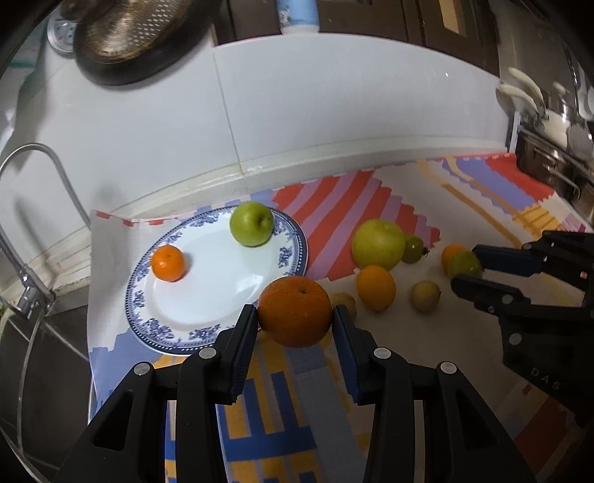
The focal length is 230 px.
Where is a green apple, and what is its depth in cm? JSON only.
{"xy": [252, 220], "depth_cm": 23.5}
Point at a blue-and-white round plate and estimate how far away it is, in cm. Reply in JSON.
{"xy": [182, 315], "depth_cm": 19.8}
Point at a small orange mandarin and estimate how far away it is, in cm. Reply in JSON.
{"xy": [167, 263], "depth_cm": 21.6}
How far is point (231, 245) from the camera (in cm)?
26.7
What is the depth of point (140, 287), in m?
0.224
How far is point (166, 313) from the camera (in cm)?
20.1
